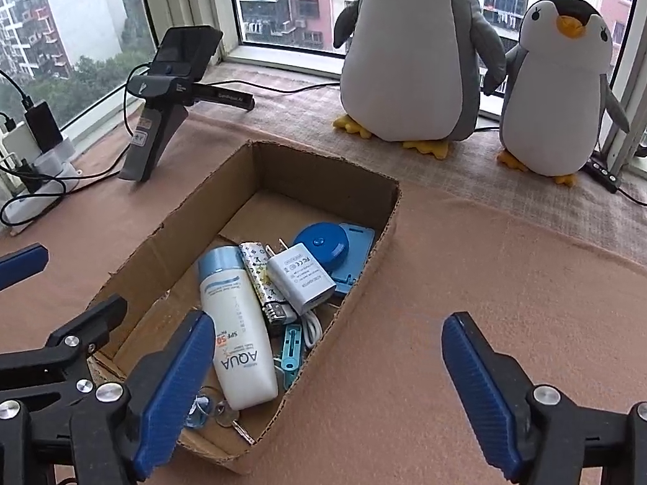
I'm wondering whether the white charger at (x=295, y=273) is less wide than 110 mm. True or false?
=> True.
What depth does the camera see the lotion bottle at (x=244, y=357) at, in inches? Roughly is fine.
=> Around 10 in.
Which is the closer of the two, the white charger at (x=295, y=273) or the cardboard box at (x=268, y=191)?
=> The white charger.
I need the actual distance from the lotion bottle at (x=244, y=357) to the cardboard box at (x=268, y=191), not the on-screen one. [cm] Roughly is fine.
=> Around 20 cm.
